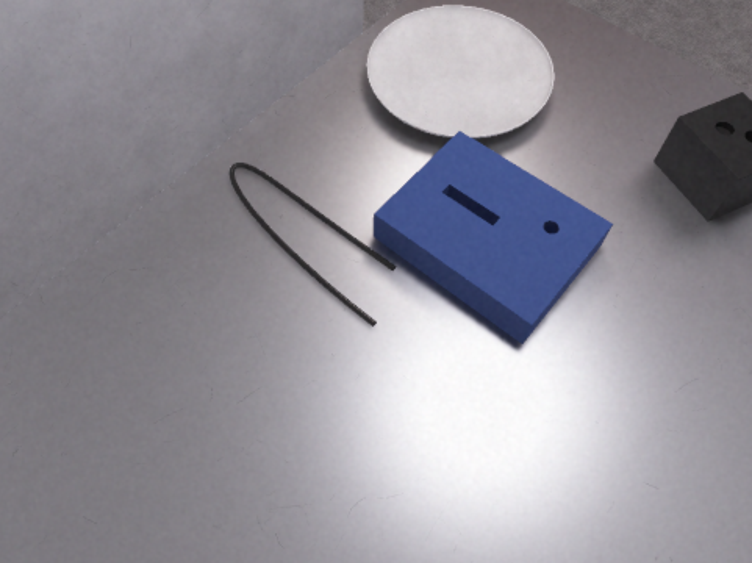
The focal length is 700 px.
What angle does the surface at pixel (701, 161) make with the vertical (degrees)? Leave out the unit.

0

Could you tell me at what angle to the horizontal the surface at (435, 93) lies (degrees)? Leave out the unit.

0

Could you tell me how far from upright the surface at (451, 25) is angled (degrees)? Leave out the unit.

68

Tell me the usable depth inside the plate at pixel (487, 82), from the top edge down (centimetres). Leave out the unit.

2.0

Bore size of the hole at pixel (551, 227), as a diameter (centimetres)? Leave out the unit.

1.6

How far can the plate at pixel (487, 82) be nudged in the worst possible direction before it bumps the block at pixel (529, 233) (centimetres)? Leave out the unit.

0.6

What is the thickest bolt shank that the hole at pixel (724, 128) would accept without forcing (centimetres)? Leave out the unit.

1.9

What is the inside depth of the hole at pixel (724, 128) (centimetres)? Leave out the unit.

0.8

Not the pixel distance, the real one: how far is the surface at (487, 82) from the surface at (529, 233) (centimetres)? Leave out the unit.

24.8

